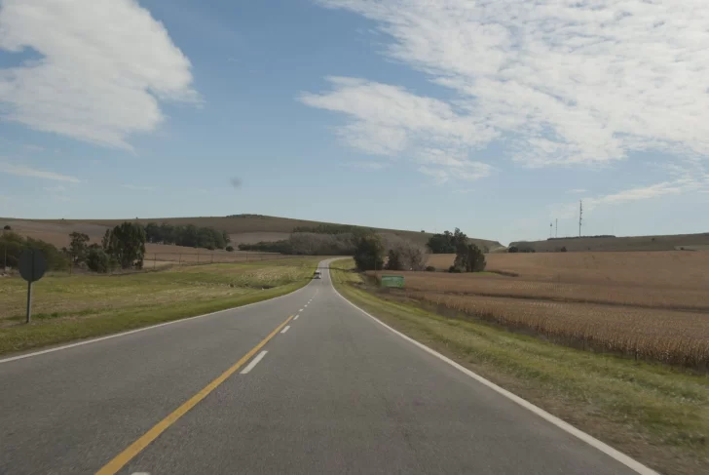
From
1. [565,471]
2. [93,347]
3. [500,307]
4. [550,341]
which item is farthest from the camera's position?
[500,307]

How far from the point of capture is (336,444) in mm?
6047

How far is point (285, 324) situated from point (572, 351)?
386 inches

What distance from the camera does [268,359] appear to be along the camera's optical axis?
12.0 meters

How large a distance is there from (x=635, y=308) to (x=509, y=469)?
40702 millimetres

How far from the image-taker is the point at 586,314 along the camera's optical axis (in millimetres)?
31734

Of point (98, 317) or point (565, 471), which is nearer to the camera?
point (565, 471)

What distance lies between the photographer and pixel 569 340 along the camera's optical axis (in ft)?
65.4

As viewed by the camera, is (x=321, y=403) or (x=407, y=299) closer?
(x=321, y=403)

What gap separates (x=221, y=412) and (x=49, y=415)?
6.63 feet

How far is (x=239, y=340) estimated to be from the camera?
1525cm

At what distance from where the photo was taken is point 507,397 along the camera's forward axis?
8727mm

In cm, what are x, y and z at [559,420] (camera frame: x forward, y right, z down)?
(738, 263, 235)

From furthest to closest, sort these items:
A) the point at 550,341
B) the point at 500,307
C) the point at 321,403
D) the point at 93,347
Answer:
the point at 500,307 → the point at 550,341 → the point at 93,347 → the point at 321,403

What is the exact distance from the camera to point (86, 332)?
52.0 feet

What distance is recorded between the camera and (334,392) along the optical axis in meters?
8.70

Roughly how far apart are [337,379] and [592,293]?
2013 inches

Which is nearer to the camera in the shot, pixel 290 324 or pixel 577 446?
pixel 577 446

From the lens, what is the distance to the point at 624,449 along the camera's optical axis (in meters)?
6.23

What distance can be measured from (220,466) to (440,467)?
204cm

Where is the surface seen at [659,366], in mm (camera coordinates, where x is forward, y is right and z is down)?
(14930, 7929, 3339)

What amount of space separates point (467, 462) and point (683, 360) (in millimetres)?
12631

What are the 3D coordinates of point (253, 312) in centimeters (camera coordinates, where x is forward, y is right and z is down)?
(2669, -468, 348)
